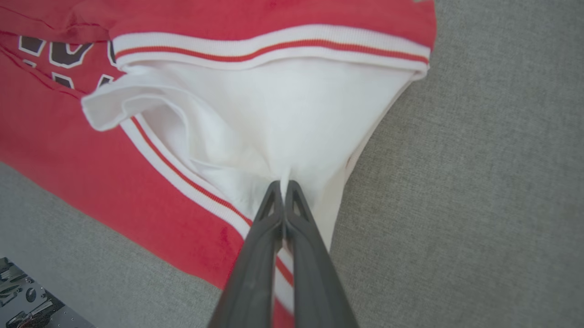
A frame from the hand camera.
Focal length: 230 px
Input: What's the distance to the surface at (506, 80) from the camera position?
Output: 11.4 centimeters from the camera.
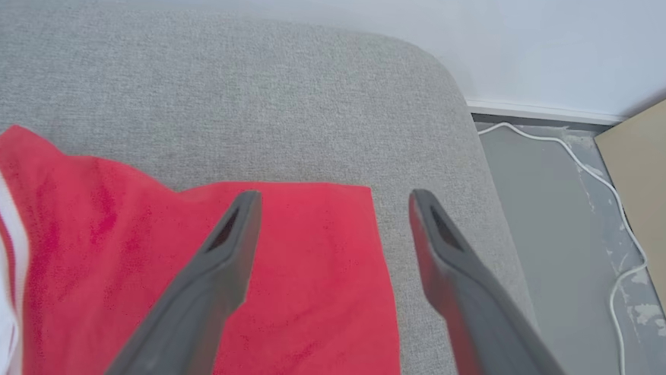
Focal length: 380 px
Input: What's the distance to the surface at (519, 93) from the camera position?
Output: 62.2 centimeters from the camera.
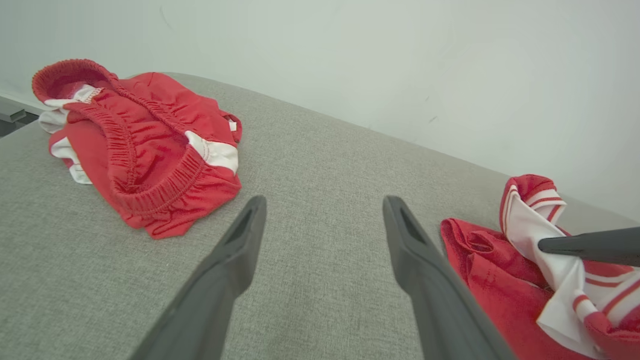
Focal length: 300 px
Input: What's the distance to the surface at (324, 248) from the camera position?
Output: 21.9 centimeters from the camera.
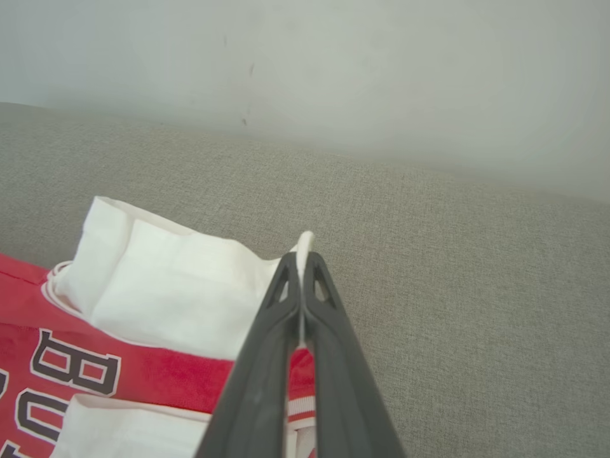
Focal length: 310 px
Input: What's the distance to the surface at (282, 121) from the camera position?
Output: 48.0 centimeters from the camera.
